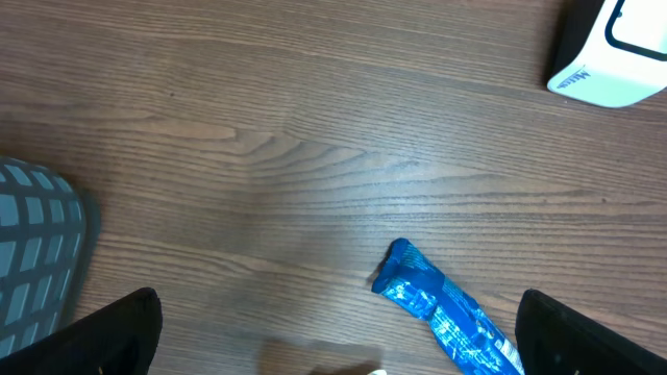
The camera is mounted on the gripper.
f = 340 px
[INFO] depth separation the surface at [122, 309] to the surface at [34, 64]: 10.1 inches
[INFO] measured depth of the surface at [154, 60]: 13.5 inches
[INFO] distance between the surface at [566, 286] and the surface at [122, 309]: 15.8 inches
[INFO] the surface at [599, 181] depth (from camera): 14.0 inches
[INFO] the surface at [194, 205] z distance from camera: 13.2 inches
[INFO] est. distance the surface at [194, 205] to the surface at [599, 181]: 16.6 inches
